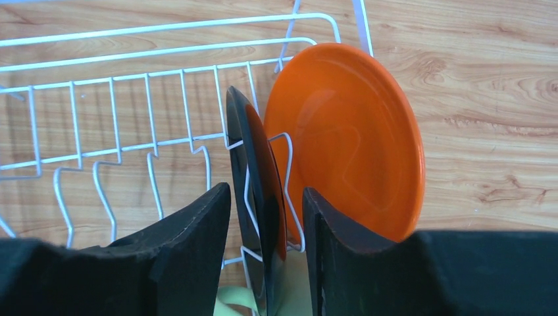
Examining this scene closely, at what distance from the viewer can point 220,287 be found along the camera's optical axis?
0.833ft

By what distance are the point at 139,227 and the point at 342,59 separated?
0.224m

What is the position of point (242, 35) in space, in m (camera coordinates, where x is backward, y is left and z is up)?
(-0.282, 0.034, 0.121)

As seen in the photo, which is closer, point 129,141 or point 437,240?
point 437,240

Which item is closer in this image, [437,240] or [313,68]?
[437,240]

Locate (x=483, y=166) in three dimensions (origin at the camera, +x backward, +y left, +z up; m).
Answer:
(-0.310, -0.231, -0.011)

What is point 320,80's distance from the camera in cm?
18.5

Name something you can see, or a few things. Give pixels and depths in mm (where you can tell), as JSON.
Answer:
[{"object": "orange plate", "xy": [349, 138], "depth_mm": 178}, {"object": "dark plate", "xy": [253, 191]}]

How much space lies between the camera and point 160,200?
26.1 centimetres

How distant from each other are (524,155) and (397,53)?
0.188 meters

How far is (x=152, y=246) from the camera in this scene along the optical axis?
2.72 inches

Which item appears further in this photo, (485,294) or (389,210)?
(389,210)

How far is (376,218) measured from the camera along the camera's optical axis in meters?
0.164

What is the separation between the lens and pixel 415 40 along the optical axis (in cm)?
30.9

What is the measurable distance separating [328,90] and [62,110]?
0.239m

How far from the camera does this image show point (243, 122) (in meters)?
0.139

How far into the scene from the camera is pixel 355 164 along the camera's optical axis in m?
0.177

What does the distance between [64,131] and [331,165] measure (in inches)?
9.39
